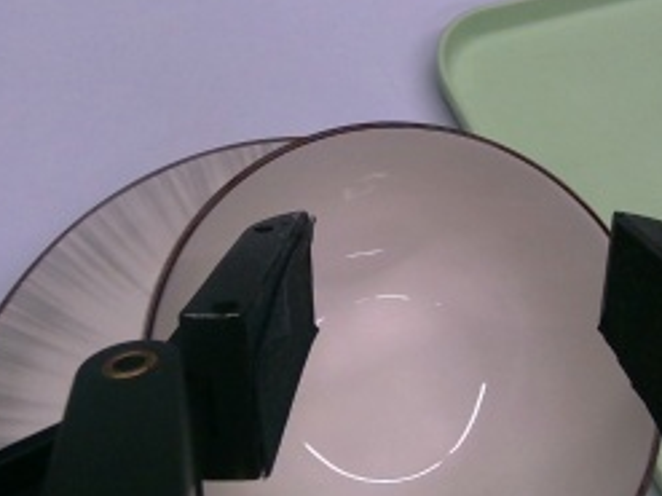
- plate (x, y): (x=57, y=301)
- cream bowl pixel: (x=414, y=360)
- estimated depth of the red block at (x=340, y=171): red block not found
